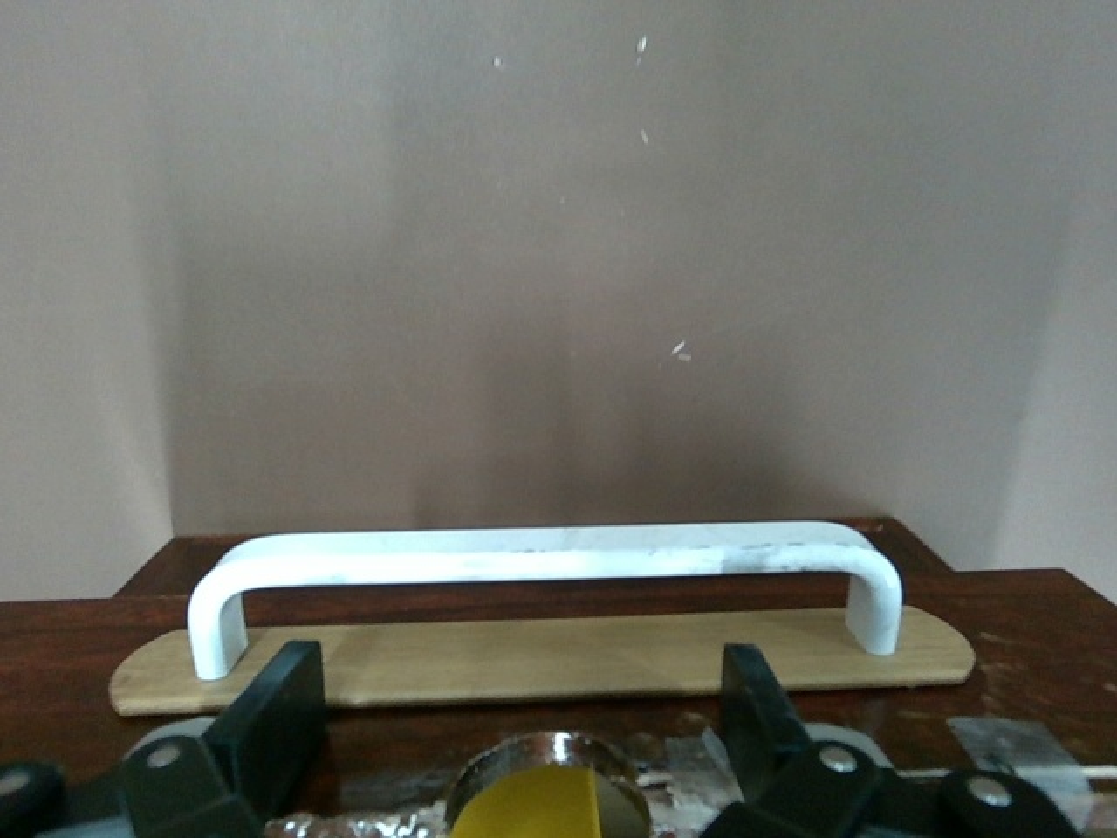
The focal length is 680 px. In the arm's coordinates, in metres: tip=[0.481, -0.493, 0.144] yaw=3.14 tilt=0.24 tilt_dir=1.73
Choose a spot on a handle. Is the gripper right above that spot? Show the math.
Handle: at (541, 556)
Where the gripper would land: (521, 682)
Error right in the picture ≈ 0.006 m
Error up in the picture ≈ 0.028 m
Picture right, in the arm's axes = (cos(yaw), sin(yaw)) = (cos(3.14), sin(3.14)) = (-1.000, 0.002)
Picture up, in the arm's axes = (-sin(yaw), cos(yaw)) = (-0.002, -1.000)
Move = error right × picture right + error up × picture up = 0.006 × (-1.000, 0.002) + 0.028 × (-0.002, -1.000) = (-0.006, -0.028) m
Goal = tip + move = (0.481, -0.493) + (-0.006, -0.028) = (0.475, -0.521) m
Distance to move = √((-0.006)² + (-0.028)²) = 0.029 m
Lined up (within 0.02 m)? 0.029 ≥ 0.02, so no
